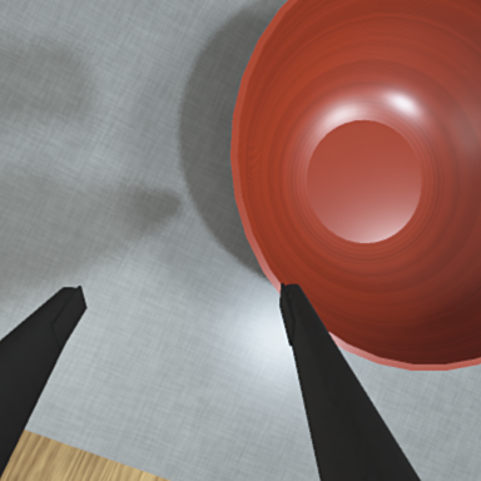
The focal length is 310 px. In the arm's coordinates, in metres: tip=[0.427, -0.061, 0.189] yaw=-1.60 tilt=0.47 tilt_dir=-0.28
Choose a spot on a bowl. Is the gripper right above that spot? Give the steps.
Bowl: at (401, 172)
Where the gripper would land: (183, 265)
Offset right in the picture: about 0.144 m
Offset up in the picture: about 0.059 m
Picture right, in the arm's axes = (cos(yaw), sin(yaw)) = (cos(-1.60), sin(-1.60)) = (-0.029, -1.000)
Picture up, in the arm's axes = (-sin(yaw), cos(yaw)) = (1.000, -0.029)
Move = offset right * picture right + offset up * picture up = 0.144 * (-0.029, -1.000) + 0.059 * (1.000, -0.029) = (0.055, -0.146) m
Goal = tip + move = (0.427, -0.061) + (0.055, -0.146) = (0.482, -0.207) m
Length of the move = sqrt(0.055^2 + (-0.146)^2) = 0.156 m
Lined up (within 0.02 m)? 0.156 >= 0.02, so no
